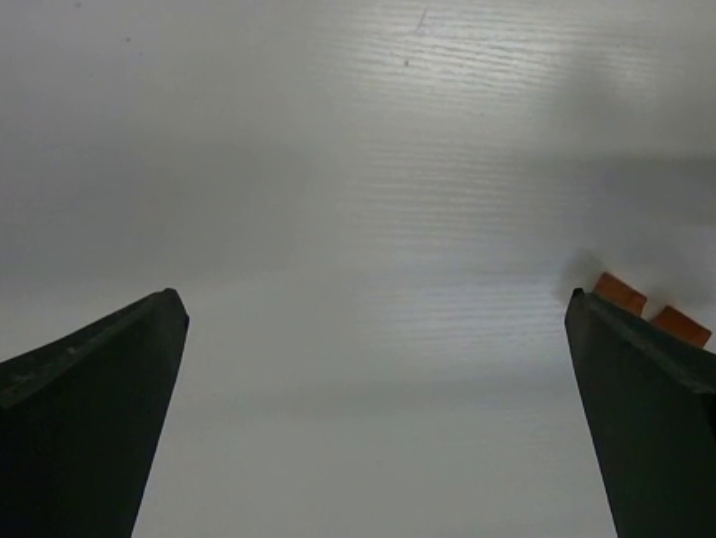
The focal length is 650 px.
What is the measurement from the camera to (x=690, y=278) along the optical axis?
356mm

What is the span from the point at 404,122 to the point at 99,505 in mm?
221

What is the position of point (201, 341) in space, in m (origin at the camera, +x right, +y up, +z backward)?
(-0.074, -0.034, -0.316)

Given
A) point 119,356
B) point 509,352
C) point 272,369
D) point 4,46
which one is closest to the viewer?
point 119,356

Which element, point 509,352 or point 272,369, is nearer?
point 272,369

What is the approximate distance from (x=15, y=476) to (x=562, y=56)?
0.928 ft

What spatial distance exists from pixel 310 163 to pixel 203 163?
0.154 ft

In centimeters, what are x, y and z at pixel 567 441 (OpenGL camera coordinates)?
(12.3, -10.2, -37.9)

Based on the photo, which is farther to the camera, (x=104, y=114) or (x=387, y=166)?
(x=387, y=166)

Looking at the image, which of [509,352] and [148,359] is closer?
[148,359]

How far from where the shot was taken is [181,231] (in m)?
0.29

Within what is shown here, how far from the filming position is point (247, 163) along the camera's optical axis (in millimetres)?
290

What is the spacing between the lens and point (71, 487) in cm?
10.4

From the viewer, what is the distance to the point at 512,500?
387mm

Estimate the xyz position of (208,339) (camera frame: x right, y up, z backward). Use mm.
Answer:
(-71, -33, -316)

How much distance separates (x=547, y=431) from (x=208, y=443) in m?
0.19

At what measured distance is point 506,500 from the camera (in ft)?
1.27

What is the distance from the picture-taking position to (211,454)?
339 mm

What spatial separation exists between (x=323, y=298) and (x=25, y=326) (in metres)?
0.13

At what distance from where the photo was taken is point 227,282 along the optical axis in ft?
1.01

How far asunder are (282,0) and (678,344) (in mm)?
224

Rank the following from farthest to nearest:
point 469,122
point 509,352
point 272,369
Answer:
point 509,352, point 272,369, point 469,122

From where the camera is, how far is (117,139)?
277 millimetres
